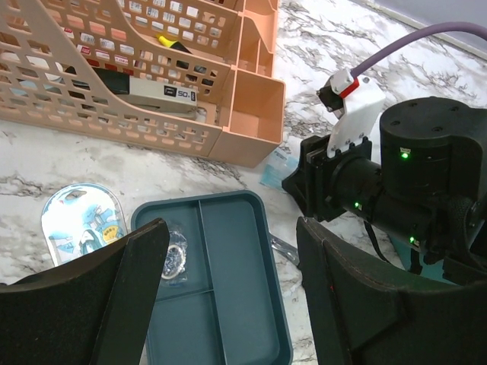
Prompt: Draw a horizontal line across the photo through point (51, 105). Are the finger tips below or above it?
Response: The finger tips appear below point (51, 105) in the photo.

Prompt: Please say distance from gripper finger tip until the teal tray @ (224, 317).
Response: Close to 9.4 in.

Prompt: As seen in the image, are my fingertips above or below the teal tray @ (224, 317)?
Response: The fingertips appear above the teal tray @ (224, 317) in the image.

